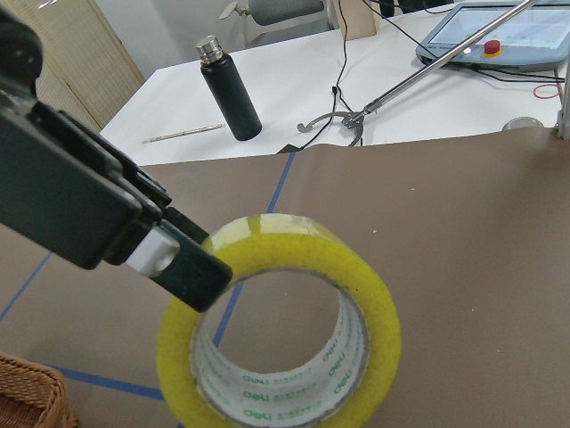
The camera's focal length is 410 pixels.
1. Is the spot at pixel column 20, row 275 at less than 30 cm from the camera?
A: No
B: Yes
A
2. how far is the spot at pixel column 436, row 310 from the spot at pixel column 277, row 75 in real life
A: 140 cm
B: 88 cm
B
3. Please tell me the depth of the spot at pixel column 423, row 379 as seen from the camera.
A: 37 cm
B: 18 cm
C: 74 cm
A
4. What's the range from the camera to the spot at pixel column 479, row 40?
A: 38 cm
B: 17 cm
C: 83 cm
C
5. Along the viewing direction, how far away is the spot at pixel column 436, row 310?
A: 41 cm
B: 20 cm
A
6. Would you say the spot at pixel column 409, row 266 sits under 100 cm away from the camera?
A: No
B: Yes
B
